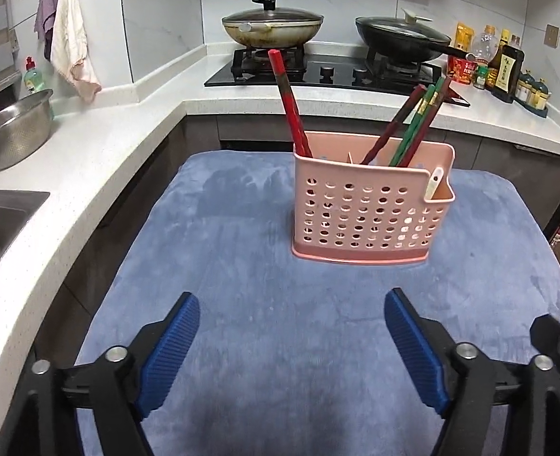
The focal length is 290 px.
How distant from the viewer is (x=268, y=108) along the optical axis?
64.5 centimetres

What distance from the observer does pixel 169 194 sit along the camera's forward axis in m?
0.463

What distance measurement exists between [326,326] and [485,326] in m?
0.202

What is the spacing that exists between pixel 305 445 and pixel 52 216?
1.435ft

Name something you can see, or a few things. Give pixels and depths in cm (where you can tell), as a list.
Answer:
- white counter [108,171]: 42.0 cm
- pink utensil holder [368,209]: 30.0 cm
- steel colander [15,132]

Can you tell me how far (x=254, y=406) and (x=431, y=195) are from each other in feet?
1.032

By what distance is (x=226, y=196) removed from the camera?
45.9 cm

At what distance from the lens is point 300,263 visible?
0.365 m

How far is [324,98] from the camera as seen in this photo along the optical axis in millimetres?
630

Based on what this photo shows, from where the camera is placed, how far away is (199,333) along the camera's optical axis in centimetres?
29.8

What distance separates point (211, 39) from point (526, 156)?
1.258m

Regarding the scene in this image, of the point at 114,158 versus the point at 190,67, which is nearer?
the point at 114,158

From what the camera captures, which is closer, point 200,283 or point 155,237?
point 200,283

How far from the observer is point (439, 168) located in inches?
12.50

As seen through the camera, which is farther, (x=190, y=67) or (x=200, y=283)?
(x=190, y=67)

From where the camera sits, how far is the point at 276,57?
20.8 centimetres

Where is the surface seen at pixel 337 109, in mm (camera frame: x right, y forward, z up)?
(132, 630, 273)

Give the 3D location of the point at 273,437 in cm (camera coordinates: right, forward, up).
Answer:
(-0.8, 22.0, -19.4)
